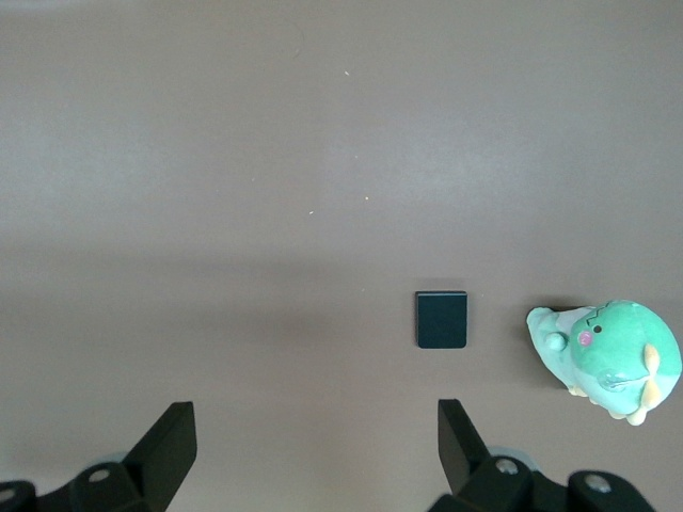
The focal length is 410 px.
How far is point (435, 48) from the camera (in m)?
0.56
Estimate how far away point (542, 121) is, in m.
0.56
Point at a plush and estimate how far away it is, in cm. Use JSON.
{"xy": [608, 358], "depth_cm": 43.5}
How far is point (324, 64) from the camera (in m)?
0.58
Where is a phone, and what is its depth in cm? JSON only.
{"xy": [442, 319], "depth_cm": 60.0}
